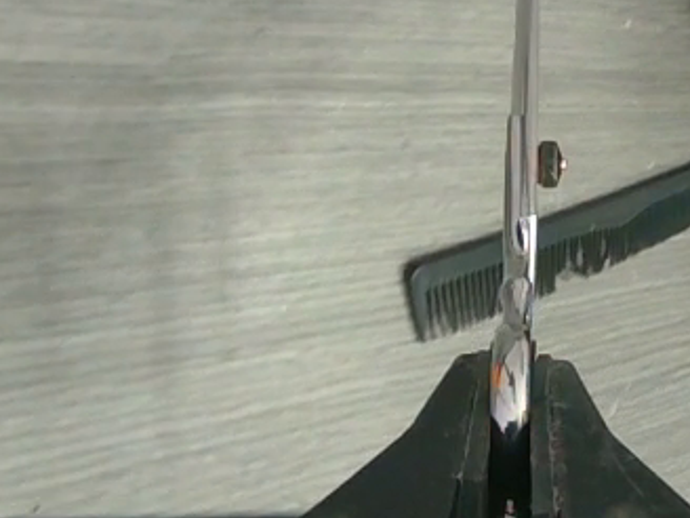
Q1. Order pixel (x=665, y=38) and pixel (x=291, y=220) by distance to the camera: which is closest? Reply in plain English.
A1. In this photo, of pixel (x=665, y=38) and pixel (x=291, y=220), the one closer to the camera is pixel (x=291, y=220).

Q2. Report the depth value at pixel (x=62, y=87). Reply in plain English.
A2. Relative to the camera, pixel (x=62, y=87) sits at a depth of 8.2 in.

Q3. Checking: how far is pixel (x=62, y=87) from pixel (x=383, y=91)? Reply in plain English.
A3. The Euclidean distance from pixel (x=62, y=87) to pixel (x=383, y=91) measures 3.1 in.

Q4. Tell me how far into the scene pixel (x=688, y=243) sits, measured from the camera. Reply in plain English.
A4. The image puts pixel (x=688, y=243) at a depth of 12.5 in.

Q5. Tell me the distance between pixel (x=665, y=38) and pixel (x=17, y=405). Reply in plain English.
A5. Measured in 3D, the distance from pixel (x=665, y=38) to pixel (x=17, y=405) is 8.7 in.

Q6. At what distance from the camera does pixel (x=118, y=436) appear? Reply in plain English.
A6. Pixel (x=118, y=436) appears at a camera distance of 9.0 in.

